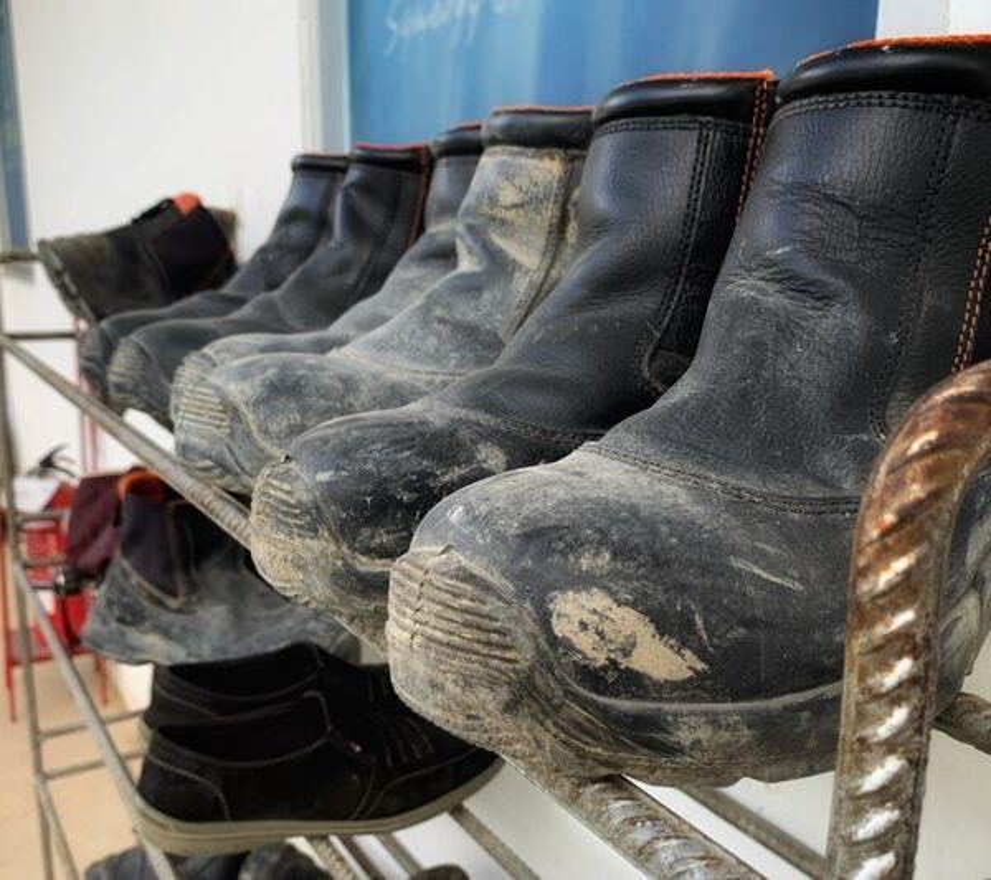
From the camera's point of view, is the black leather boot at pixel x=557, y=347 or the boot sole at pixel x=284, y=827 farther away? -> the boot sole
Please work out how wide the shoe on lower shelf at pixel x=301, y=776 is. -> 8.6 centimetres
I'd like the real length of the black leather boot at pixel x=557, y=347, please. -> 32.2 centimetres
